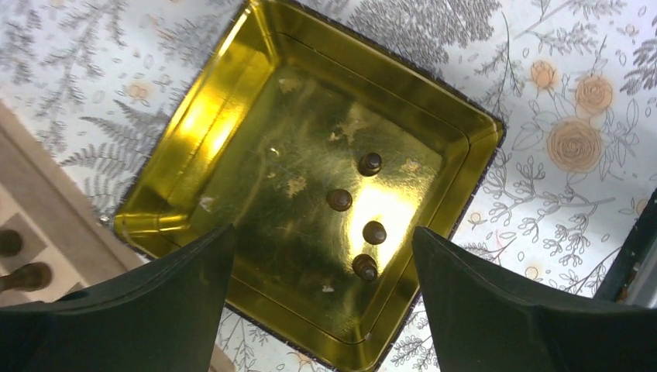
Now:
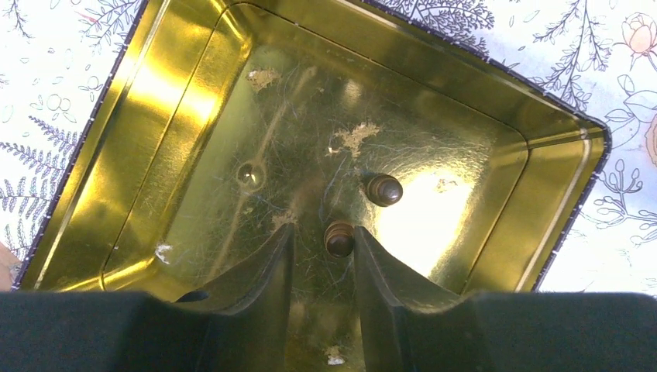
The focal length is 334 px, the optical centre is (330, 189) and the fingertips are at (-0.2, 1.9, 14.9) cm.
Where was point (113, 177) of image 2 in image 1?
[180, 145]
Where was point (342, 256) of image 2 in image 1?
[337, 208]
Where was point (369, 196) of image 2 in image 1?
[359, 167]
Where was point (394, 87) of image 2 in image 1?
[379, 97]
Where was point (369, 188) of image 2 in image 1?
[359, 162]
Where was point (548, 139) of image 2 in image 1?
[478, 135]
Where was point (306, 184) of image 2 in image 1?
[315, 159]
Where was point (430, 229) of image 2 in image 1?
[400, 196]
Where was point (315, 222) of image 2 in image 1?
[319, 186]
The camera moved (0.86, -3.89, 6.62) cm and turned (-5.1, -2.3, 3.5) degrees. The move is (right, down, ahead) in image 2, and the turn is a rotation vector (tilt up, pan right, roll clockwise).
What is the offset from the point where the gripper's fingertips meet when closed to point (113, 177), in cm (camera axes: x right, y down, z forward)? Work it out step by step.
In image 1: (180, 145)
Lens distortion: small
With the camera's turn undone = (180, 145) rotated by (5.1, 2.3, -3.5) degrees = (191, 124)
Shift in x = 191 - 113 = 78 px
Pixels from centre = 191 - 330 = -139 px
Depth = (focal length * move right - pixels from centre * move ahead) / shift = (334 * 0.86 - (-139) * 6.62) / 78 = (287.24 - (-920.18)) / 78 = 1207.42 / 78 = 15.5 cm
Right of the camera = (x - centre x) * depth / focal length = (113 - 330) * 15.5 / 334 = -10.1 cm
Down from the camera = (y - centre y) * depth / focal length = (177 - 189) * 15.5 / 334 = -0.6 cm
From the fingertips = (right, down, depth) - fingertips = (-10.1, -0.6, 15.5) - (-0.2, 1.9, 14.9) = (-9.9, -2.5, 0.6) cm
Between the fingers? no
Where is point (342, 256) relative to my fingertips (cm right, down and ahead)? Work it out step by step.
In image 1: (337, 208)
Lens distortion: small
With the camera's turn undone = (337, 208) rotated by (5.1, 2.3, -3.5) degrees = (351, 177)
Shift in y = 177 - 256 = -79 px
Pixels from centre = 177 - 189 = -12 px
Depth = (focal length * move down - pixels from centre * move ahead) / shift = (334 * (-3.89) - (-12) * 6.62) / (-79) = (-1299.26 - (-79.44)) / (-79) = -1219.82 / (-79) = 15.4 cm
Right of the camera = (x - centre x) * depth / focal length = (342 - 330) * 15.4 / 334 = 0.6 cm
Down from the camera = (y - centre y) * depth / focal length = (256 - 189) * 15.4 / 334 = 3.1 cm
From the fingertips = (right, down, depth) - fingertips = (0.6, 3.1, 15.4) - (-0.2, 1.9, 14.9) = (0.8, 1.2, 0.5) cm
Between the fingers? maybe
